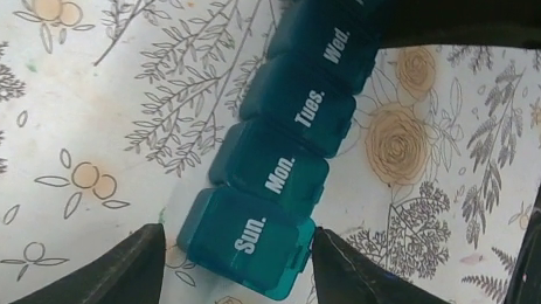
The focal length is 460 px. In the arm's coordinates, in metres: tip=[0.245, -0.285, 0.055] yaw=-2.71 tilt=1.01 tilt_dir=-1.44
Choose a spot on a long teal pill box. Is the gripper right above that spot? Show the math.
Long teal pill box: pixel (236, 235)
Going straight down, the gripper lands at: (222, 235)
Offset right in the picture ≈ 0.005 m
Offset up in the picture ≈ 0.000 m
Picture right, in the arm's axes = (cos(yaw), sin(yaw)) = (cos(-2.71), sin(-2.71)) = (-0.908, -0.418)
Picture up, in the arm's axes = (-sin(yaw), cos(yaw)) = (0.418, -0.908)
Move = offset right × picture right + offset up × picture up = 0.005 × (-0.908, -0.418) + 0.000 × (0.418, -0.908) = (-0.005, -0.002) m
New position = tip + move = (0.245, -0.285) + (-0.005, -0.002) = (0.240, -0.287) m
Distance to move = √((-0.005)² + (-0.002)²) = 0.005 m
Lined up (within 0.02 m)? 0.005 < 0.02, so yes
